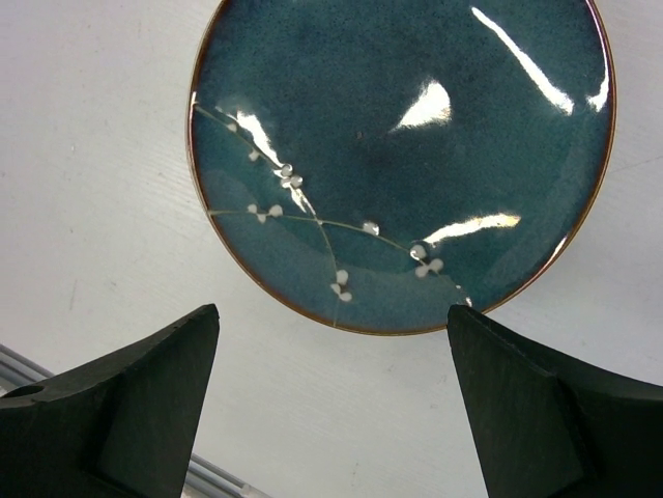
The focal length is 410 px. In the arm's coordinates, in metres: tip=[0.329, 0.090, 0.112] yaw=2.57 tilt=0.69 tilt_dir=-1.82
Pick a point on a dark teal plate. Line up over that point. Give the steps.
Dark teal plate: at (399, 156)
Spot straight below the gripper: (372, 262)
Offset right in the picture ≈ 0.013 m
Offset up in the picture ≈ 0.059 m
Picture right, in the arm's axes = (cos(yaw), sin(yaw)) = (cos(2.57), sin(2.57)) = (-0.841, 0.541)
Picture up, in the arm's axes = (-sin(yaw), cos(yaw)) = (-0.541, -0.841)
Move = offset right × picture right + offset up × picture up = 0.013 × (-0.841, 0.541) + 0.059 × (-0.541, -0.841) = (-0.043, -0.043) m
New position = tip + move = (0.329, 0.090) + (-0.043, -0.043) = (0.286, 0.047) m
Length of the move = √((-0.043)² + (-0.043)²) = 0.061 m
Lined up before the move (within 0.02 m)? 0.061 ≥ 0.02, so no
